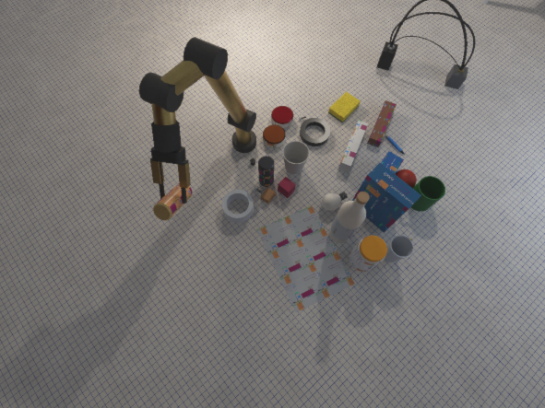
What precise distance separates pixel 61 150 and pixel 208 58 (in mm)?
847

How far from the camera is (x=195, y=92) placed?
1.372 m

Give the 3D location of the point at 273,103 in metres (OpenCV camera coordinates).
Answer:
(0.004, -0.399, 1.356)

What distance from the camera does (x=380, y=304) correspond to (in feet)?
3.500

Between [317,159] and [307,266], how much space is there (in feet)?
1.316

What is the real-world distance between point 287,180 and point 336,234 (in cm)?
24.8

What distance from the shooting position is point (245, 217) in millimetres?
1139

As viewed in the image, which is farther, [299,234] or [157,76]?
[299,234]

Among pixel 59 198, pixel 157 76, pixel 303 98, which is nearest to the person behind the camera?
pixel 157 76

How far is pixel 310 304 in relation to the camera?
3.487ft

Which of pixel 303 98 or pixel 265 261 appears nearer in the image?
pixel 265 261

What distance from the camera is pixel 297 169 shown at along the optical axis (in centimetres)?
118.6

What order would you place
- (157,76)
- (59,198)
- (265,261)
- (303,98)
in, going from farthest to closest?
(303,98), (59,198), (265,261), (157,76)

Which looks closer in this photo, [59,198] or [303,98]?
[59,198]

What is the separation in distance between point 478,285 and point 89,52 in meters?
1.731

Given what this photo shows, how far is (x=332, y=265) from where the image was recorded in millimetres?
1111

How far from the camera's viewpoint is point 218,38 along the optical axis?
1.487m

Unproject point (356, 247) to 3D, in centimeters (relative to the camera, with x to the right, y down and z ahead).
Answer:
(25.3, 13.1, 103.1)

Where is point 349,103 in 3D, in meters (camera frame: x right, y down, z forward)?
(0.296, -0.388, 1.324)

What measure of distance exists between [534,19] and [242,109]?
1.472 metres

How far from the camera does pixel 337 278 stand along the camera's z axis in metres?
1.095

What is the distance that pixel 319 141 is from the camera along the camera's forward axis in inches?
49.75

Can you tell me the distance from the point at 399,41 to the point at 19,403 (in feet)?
6.141
